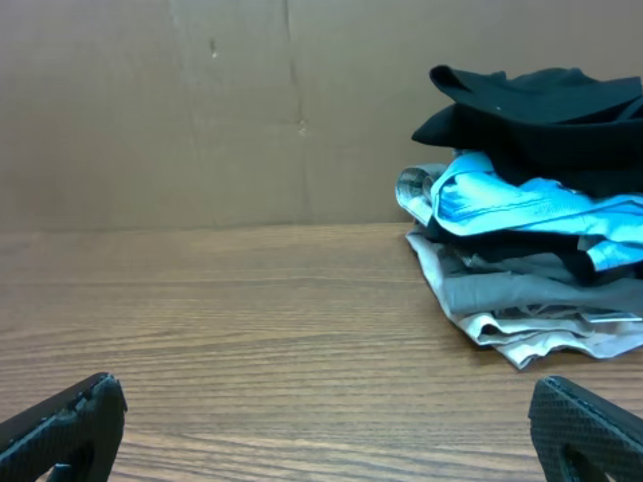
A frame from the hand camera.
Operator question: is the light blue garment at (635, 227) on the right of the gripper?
yep

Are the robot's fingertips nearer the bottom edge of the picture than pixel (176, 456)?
nope

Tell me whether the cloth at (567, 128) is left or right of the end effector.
right

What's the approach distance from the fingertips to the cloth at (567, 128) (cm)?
22.7 cm

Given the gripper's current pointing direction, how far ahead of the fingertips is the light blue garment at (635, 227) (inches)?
8.7 in

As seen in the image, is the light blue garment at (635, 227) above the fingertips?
yep

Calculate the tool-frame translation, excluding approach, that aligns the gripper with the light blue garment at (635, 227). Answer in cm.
right 22.5 cm, then down 5.3 cm

